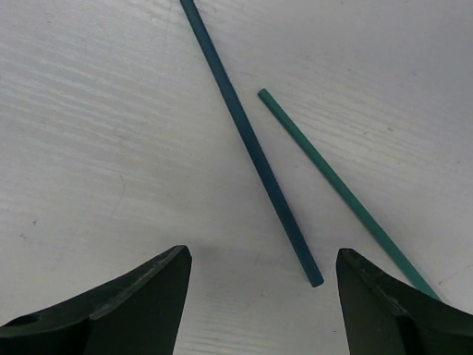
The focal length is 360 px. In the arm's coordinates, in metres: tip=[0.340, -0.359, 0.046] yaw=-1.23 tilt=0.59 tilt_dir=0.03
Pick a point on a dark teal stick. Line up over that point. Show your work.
Dark teal stick: at (237, 113)
Going straight down, the gripper lands at: (255, 234)
Error right in the image ~ -0.007 m
Error up in the image ~ 0.055 m
Image right, in the arm's axes = (cos(yaw), sin(yaw)) = (cos(-1.23), sin(-1.23)) = (0.334, -0.942)
Image up, in the arm's axes = (-sin(yaw), cos(yaw)) = (0.942, 0.334)
Move = error right * image right + error up * image up = -0.007 * (0.334, -0.942) + 0.055 * (0.942, 0.334) = (0.049, 0.025) m
New position = tip + move = (0.340, -0.359) + (0.049, 0.025) = (0.389, -0.334) m
Distance to move = sqrt(0.049**2 + 0.025**2) = 0.055 m
Lined up to begin with (within 0.02 m)? 0.055 >= 0.02, so no
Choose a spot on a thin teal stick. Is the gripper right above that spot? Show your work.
Thin teal stick: at (357, 207)
Going straight down, the gripper lands at: (255, 234)
Error right in the image ~ 0.049 m
Error up in the image ~ 0.011 m
Image right, in the arm's axes = (cos(yaw), sin(yaw)) = (cos(-1.23), sin(-1.23)) = (0.334, -0.942)
Image up, in the arm's axes = (-sin(yaw), cos(yaw)) = (0.942, 0.334)
Move = error right * image right + error up * image up = 0.049 * (0.334, -0.942) + 0.011 * (0.942, 0.334) = (0.027, -0.042) m
New position = tip + move = (0.340, -0.359) + (0.027, -0.042) = (0.367, -0.401) m
Distance to move = sqrt(0.027**2 + (-0.042)**2) = 0.050 m
Lined up (within 0.02 m)? 0.050 >= 0.02, so no
